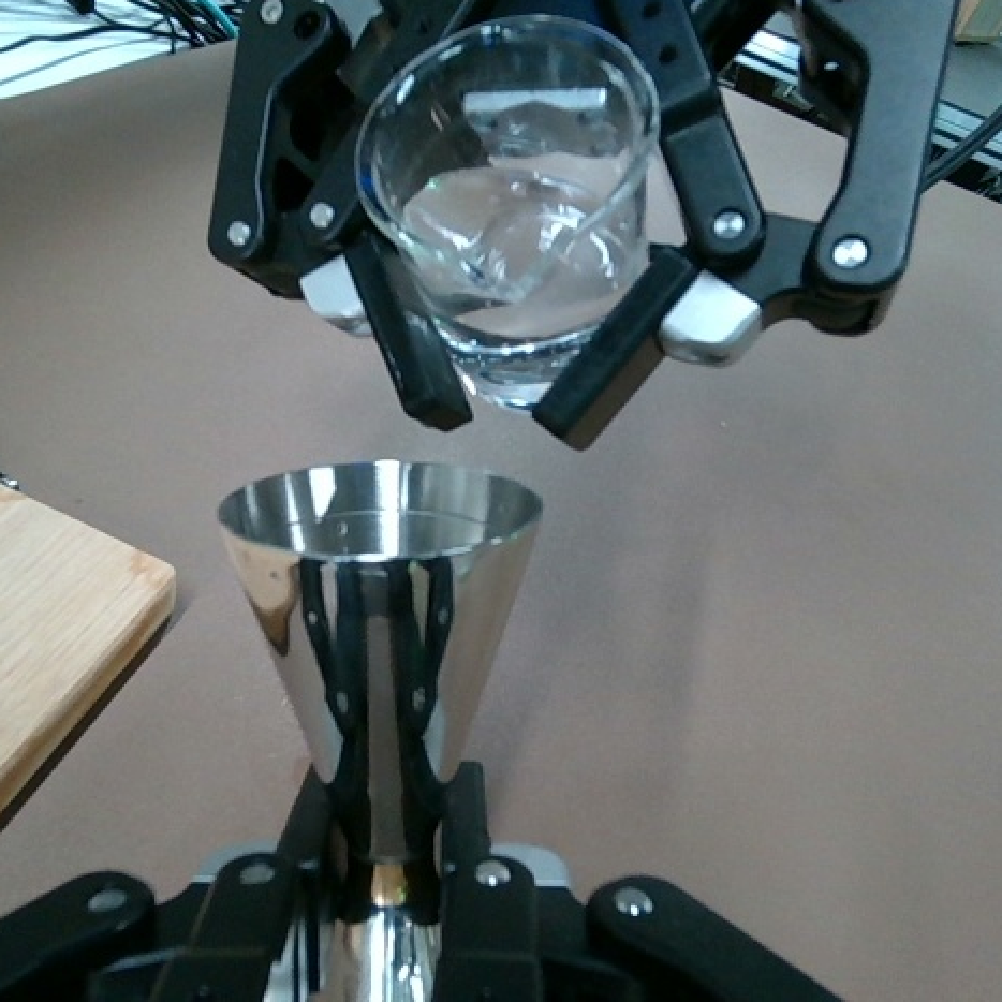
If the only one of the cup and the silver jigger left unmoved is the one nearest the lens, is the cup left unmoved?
No.

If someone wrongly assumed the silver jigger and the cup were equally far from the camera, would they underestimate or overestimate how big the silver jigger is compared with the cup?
Overestimate.

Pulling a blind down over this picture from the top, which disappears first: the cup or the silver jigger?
The cup.

